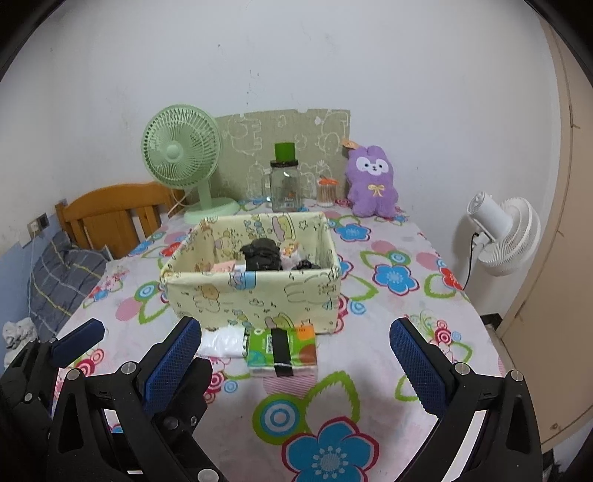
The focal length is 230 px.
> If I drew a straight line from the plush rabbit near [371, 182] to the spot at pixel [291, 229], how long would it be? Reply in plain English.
Straight line: 31.2 cm.
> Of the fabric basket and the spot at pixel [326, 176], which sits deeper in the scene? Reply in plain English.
The spot at pixel [326, 176].
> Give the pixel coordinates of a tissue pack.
[297, 352]
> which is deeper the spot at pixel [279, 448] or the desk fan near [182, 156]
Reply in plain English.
I think the desk fan near [182, 156].
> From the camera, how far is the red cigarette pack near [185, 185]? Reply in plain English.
I can't answer that: there isn't a red cigarette pack in the photo.
